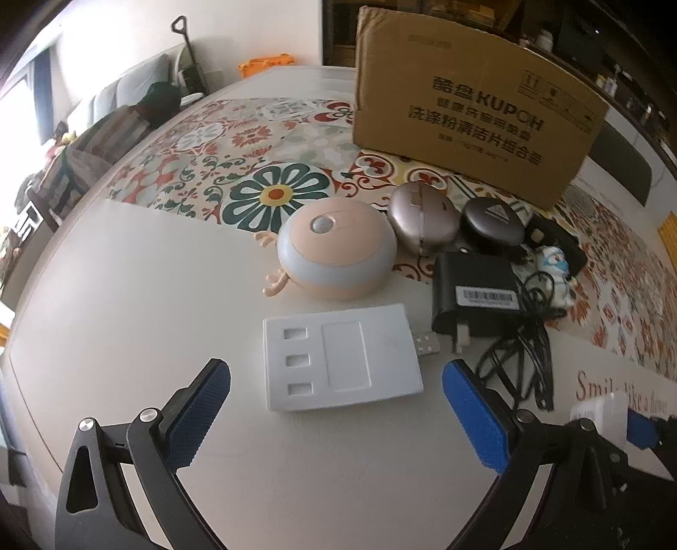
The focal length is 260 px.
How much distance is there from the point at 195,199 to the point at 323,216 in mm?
143

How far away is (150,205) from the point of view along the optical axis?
206mm

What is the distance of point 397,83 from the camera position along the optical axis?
0.164 metres

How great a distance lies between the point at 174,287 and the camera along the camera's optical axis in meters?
0.159

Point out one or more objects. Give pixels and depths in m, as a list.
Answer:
- flat white USB hub [341,360]: 0.120 m
- black adapter [476,296]: 0.122 m
- peach round lamp [337,250]: 0.134 m
- cardboard box [474,106]: 0.155 m

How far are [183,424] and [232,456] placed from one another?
0.061 meters

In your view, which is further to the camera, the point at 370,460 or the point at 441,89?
the point at 441,89

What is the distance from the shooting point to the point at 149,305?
15.1cm

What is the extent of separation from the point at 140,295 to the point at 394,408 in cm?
18.9

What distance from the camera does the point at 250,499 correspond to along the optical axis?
0.315 feet

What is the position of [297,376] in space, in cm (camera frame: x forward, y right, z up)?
(11.6, -1.8, -4.2)

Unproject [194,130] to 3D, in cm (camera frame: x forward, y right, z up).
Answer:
(29.3, -21.0, 23.4)

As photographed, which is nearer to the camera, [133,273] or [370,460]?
[370,460]

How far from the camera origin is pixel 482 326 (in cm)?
12.4

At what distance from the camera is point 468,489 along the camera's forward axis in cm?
9.6

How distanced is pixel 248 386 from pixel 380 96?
242 millimetres

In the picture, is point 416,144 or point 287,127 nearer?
point 416,144

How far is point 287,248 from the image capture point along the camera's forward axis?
142mm
